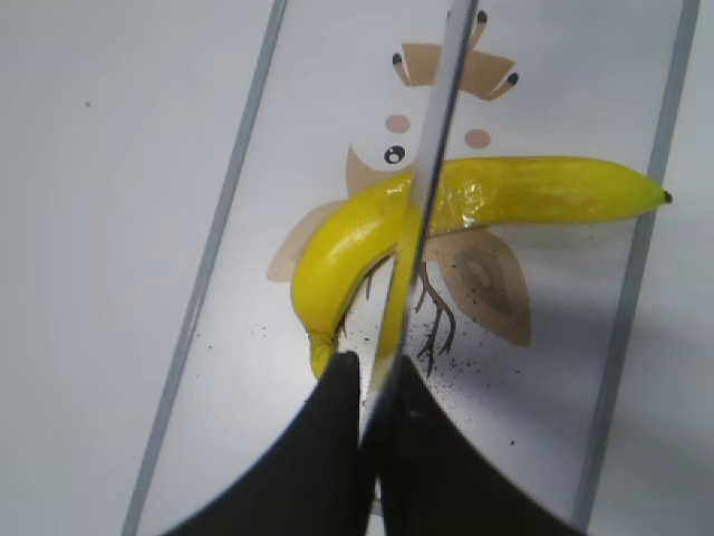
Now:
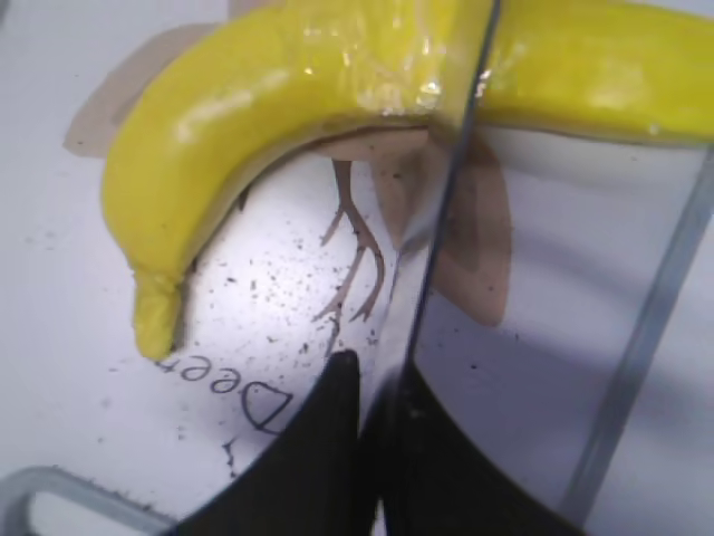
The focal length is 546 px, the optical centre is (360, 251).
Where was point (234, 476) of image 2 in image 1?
on the gripper
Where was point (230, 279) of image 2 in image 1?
[366, 339]
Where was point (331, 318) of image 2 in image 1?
[427, 354]
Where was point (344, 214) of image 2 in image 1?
[426, 293]
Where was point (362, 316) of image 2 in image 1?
[445, 351]
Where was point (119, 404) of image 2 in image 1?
hidden
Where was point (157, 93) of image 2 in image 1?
[323, 248]
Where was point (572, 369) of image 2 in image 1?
[579, 365]
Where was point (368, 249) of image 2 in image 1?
[443, 310]
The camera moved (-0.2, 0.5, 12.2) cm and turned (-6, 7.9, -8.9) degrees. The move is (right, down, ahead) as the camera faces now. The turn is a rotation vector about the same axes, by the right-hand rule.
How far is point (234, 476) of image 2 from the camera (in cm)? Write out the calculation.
Match in image 1: it moves with the camera, so can't triangulate
Depth ≈ 7.3 cm
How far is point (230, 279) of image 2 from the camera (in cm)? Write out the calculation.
Match in image 1: (366, 339)
Lens distortion: small
Corrected for the turn = (366, 339) rotated by (6, -7.9, 8.9) degrees = (282, 276)
Shift in x = 282 - 230 = 52 px
Pixels from centre = 282 - 360 = -78 px
Depth = (focal length · move right - pixels from centre · move ahead) / shift = (546 · (-0.2) - (-78) · 12.2) / 52 = (-109.2 - (-951.6)) / 52 = 842.4 / 52 = 16.2 cm
